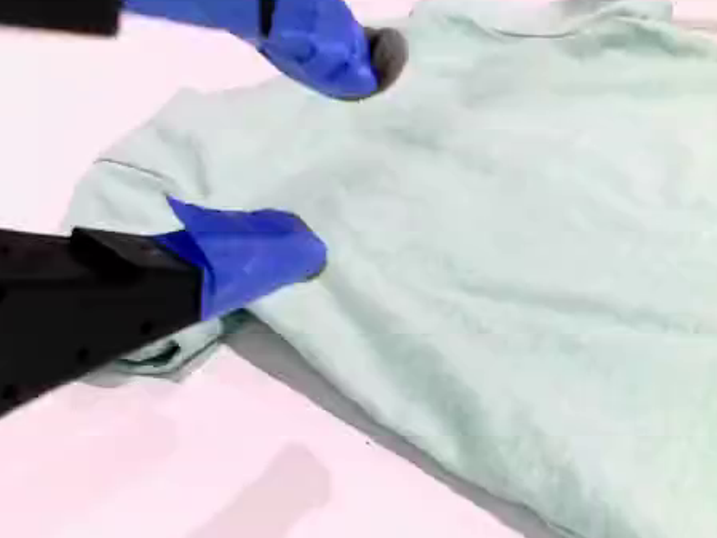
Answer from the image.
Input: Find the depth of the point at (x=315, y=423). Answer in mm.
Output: Around 147 millimeters
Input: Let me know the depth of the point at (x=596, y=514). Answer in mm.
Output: Around 124 millimeters
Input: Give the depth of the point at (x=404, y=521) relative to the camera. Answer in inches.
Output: Around 5.0 inches
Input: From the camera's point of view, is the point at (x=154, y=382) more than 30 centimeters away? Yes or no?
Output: No
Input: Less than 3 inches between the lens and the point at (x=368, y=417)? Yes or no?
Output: No
